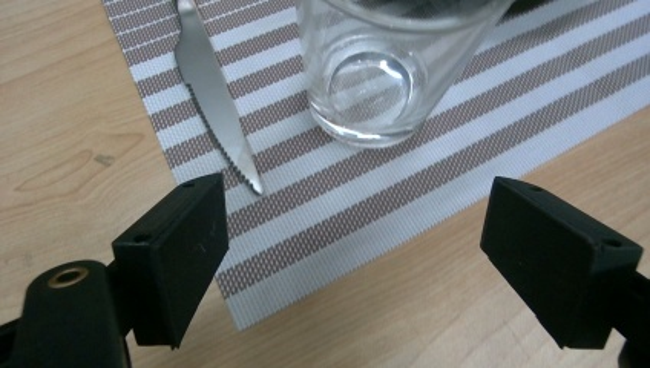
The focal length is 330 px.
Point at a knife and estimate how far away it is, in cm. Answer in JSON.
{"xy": [210, 98], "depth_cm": 17.2}
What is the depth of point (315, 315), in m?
0.142
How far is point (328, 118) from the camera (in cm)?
17.1
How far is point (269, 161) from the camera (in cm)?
16.4
